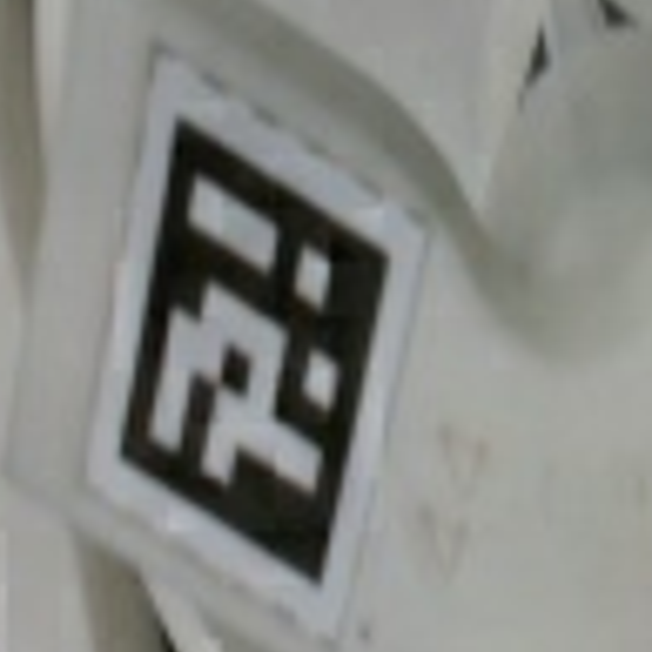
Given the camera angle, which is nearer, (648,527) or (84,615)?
(648,527)

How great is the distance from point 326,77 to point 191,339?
0.02 m

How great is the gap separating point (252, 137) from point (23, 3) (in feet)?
0.43

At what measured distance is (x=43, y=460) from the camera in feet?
0.33

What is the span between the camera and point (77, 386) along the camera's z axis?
9.9 centimetres

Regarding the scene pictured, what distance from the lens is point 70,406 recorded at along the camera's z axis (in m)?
0.10

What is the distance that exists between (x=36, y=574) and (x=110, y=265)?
0.13 m

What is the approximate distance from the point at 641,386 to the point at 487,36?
0.372 feet

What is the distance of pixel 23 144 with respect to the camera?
0.21 m

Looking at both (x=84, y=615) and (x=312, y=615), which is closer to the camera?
(x=312, y=615)

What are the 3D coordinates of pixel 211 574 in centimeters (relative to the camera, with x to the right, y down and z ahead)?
(-1.0, 1.3, 10.1)

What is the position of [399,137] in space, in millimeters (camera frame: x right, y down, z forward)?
(7, -10, 96)

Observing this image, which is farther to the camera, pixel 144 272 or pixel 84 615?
pixel 84 615

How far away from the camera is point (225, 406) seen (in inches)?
3.84

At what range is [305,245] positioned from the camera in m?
0.09

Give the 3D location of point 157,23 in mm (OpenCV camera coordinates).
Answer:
(-14, -14, 92)

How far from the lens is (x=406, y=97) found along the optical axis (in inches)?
8.04

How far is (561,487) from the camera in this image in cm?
9.5

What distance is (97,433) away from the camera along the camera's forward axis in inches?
3.93

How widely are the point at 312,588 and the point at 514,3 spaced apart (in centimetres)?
11.5

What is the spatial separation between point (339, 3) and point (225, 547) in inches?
4.41
